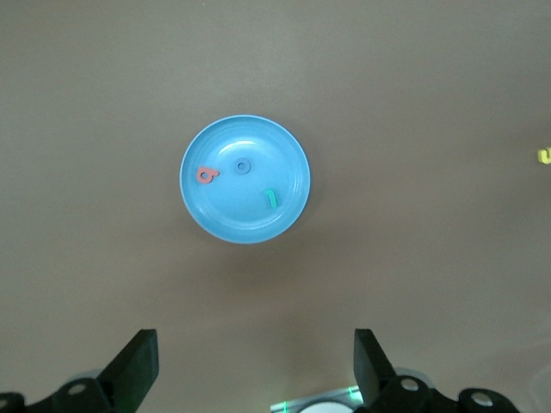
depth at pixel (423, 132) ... 53.4 cm
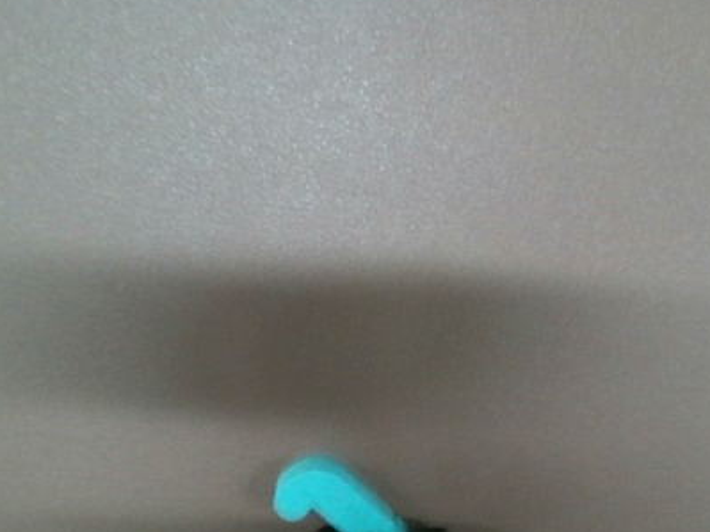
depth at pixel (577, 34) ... 15.2 cm
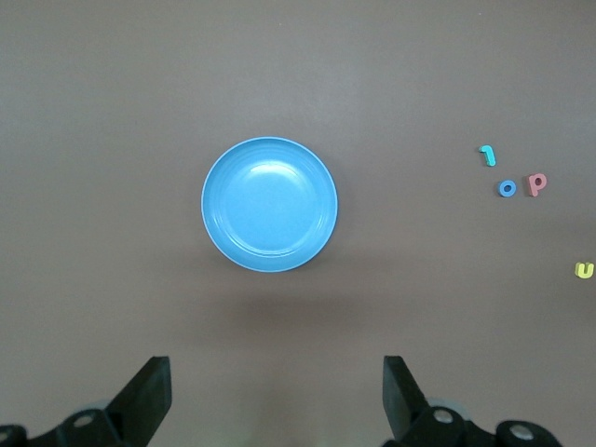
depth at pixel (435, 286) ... 56.9 cm
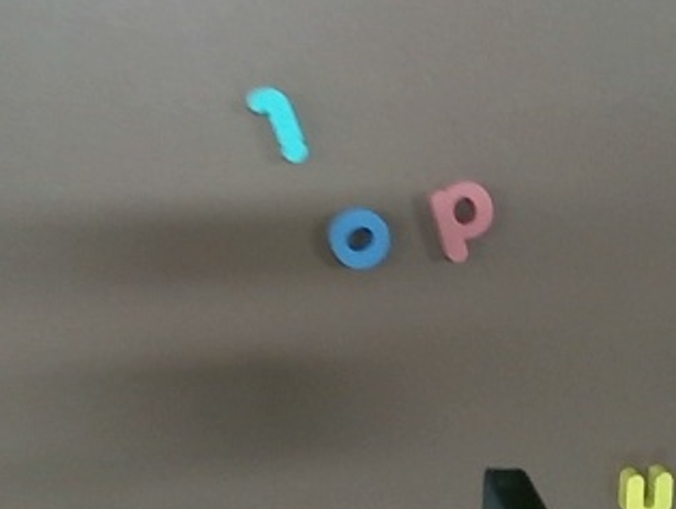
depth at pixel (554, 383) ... 38.9 cm
